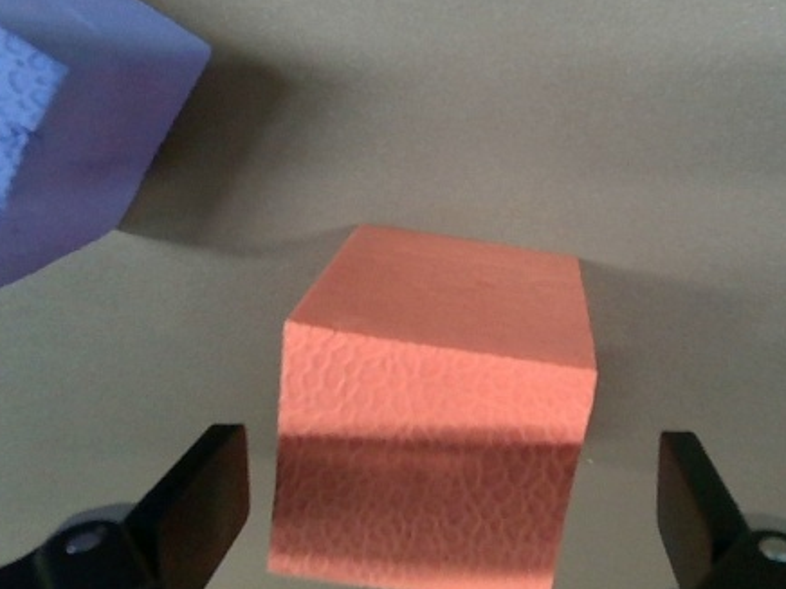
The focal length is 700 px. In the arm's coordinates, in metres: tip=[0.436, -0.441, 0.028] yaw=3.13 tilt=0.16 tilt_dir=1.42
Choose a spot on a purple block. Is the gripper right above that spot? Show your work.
Purple block: at (24, 168)
Going straight down, the gripper lands at: (453, 466)
Error right in the image ~ -0.075 m
Error up in the image ~ 0.077 m
Image right, in the arm's axes = (cos(yaw), sin(yaw)) = (cos(3.13), sin(3.13)) = (-1.000, 0.012)
Image up, in the arm's axes = (-sin(yaw), cos(yaw)) = (-0.012, -1.000)
Move = error right * image right + error up * image up = -0.075 * (-1.000, 0.012) + 0.077 * (-0.012, -1.000) = (0.074, -0.078) m
Target = tip + move = (0.436, -0.441) + (0.074, -0.078) = (0.510, -0.519) m
Distance to move = sqrt(0.074**2 + (-0.078)**2) = 0.108 m
Lined up (within 0.02 m)? 0.108 >= 0.02, so no
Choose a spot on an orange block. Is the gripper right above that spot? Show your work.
Orange block: at (437, 436)
Going straight down, the gripper lands at: (453, 466)
Error right in the image ~ 0.000 m
Error up in the image ~ 0.025 m
Image right, in the arm's axes = (cos(yaw), sin(yaw)) = (cos(3.13), sin(3.13)) = (-1.000, 0.012)
Image up, in the arm's axes = (-sin(yaw), cos(yaw)) = (-0.012, -1.000)
Move = error right * image right + error up * image up = 0.000 * (-1.000, 0.012) + 0.025 * (-0.012, -1.000) = (0.000, -0.025) m
Target = tip + move = (0.436, -0.441) + (0.000, -0.025) = (0.436, -0.466) m
Distance to move = sqrt(0.000**2 + (-0.025)**2) = 0.025 m
Lined up (within 0.02 m)? 0.025 >= 0.02, so no
